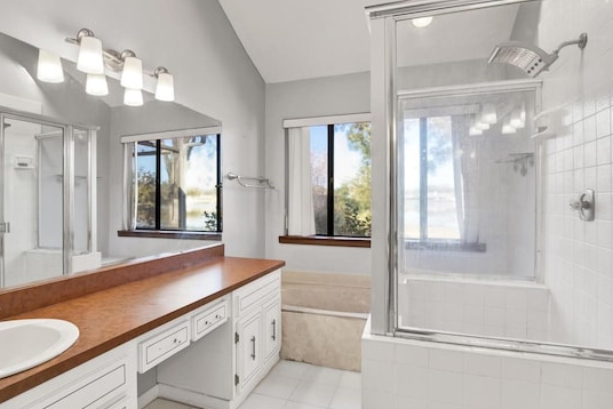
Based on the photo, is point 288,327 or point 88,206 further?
point 288,327

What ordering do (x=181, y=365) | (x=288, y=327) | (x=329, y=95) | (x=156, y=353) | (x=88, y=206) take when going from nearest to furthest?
(x=156, y=353), (x=88, y=206), (x=181, y=365), (x=288, y=327), (x=329, y=95)

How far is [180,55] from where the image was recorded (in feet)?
8.06

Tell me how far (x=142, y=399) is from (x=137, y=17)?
2.30 meters

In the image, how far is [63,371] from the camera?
37.9 inches

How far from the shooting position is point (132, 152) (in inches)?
79.1

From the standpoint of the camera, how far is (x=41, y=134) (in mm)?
1476

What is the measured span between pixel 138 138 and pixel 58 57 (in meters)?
0.59

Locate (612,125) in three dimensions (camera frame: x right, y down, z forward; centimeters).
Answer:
(117, -31, 141)

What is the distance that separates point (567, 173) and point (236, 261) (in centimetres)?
209

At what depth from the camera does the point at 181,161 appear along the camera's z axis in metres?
2.50

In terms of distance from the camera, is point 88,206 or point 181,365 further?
point 181,365

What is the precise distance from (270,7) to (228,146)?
3.98ft

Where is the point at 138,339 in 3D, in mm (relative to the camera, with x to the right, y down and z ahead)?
(-633, 510, 1299)

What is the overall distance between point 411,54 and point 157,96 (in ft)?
5.08

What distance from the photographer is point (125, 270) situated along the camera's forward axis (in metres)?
1.90

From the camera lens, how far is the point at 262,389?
2.29m

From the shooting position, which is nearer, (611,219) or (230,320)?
(611,219)

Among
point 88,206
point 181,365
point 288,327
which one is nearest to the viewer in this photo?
point 88,206

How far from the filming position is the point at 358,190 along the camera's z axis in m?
3.49

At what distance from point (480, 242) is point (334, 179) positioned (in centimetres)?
196

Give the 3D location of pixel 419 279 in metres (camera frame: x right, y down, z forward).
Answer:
(0.52, 0.35, 1.68)

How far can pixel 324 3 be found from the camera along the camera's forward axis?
9.24 ft
